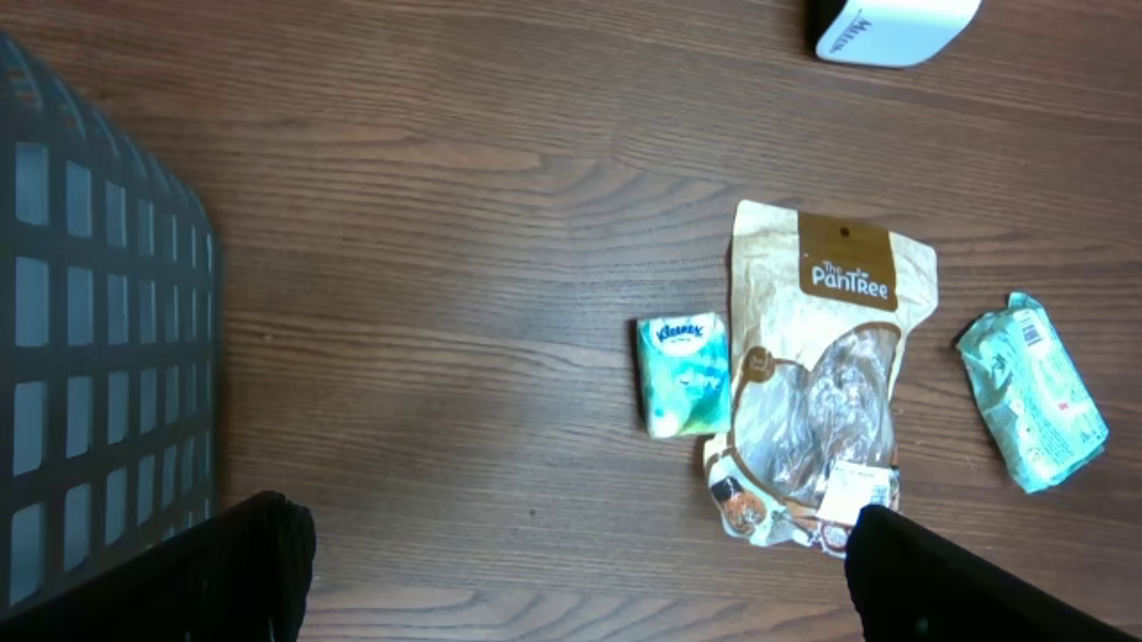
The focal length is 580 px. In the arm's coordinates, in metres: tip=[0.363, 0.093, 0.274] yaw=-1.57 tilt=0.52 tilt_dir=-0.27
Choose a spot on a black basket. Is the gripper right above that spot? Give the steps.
Black basket: at (99, 321)
Going straight down, the gripper lands at: (505, 393)
Offset right in the image: about -0.152 m
Offset up in the image: about 0.038 m
Image right, in the arm's axes = (cos(yaw), sin(yaw)) = (cos(-1.57), sin(-1.57)) = (0.001, -1.000)
Image up, in the arm's axes = (-sin(yaw), cos(yaw)) = (1.000, 0.001)
Move = offset right * image right + offset up * image up = -0.152 * (0.001, -1.000) + 0.038 * (1.000, 0.001) = (0.038, 0.152) m
Goal = tip + move = (0.363, 0.093) + (0.038, 0.152) = (0.401, 0.245) m
Length of the move = sqrt(0.038^2 + 0.152^2) = 0.157 m
Lined up (within 0.02 m)? 0.157 >= 0.02, so no
